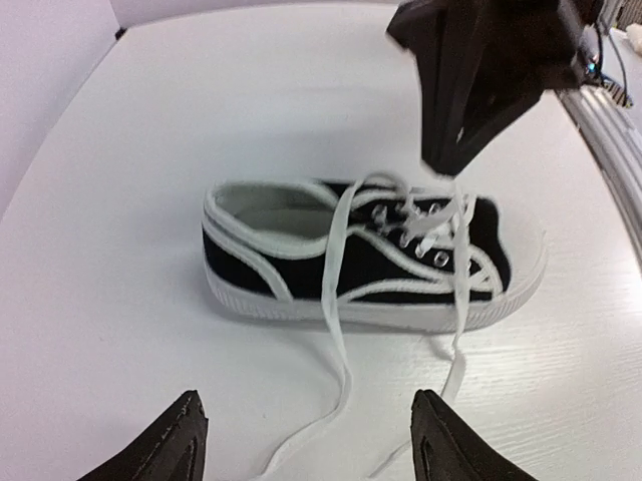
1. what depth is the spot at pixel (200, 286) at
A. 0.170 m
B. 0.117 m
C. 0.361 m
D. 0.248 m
D
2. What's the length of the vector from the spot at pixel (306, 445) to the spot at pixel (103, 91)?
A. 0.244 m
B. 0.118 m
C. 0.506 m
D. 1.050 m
C
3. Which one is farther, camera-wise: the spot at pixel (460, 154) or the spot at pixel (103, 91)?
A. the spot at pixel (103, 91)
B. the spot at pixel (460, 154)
A
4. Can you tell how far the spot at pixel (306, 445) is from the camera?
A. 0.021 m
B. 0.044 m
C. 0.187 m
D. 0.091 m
C
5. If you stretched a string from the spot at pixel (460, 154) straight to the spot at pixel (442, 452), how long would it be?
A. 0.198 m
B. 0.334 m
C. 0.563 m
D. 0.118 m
D
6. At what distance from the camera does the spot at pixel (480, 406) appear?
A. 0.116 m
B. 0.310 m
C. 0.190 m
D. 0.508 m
C
